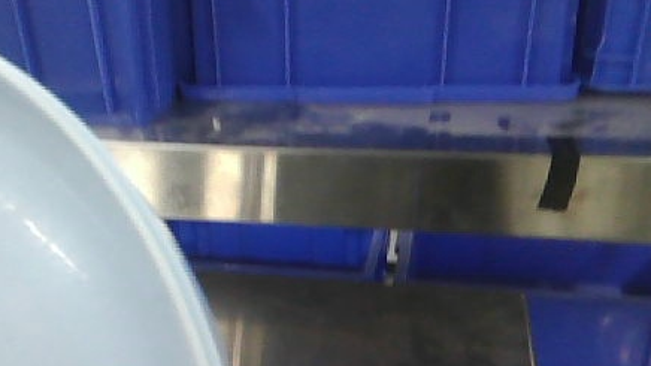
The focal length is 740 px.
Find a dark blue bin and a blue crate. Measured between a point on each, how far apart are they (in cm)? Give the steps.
Dark blue bin: pixel (81, 6), depth: about 58.5 cm
Blue crate: pixel (311, 14), depth: about 64.2 cm
Offset across the image: about 18.7 cm
Depth offset = 64.2 - 58.5 = 5.7 cm
Total distance = sqrt(offset across the image^2 + depth offset^2) = sqrt(18.7^2 + 5.7^2) = 19.5 cm
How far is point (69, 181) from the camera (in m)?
0.140
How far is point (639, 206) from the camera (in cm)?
47.0
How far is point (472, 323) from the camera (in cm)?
49.2
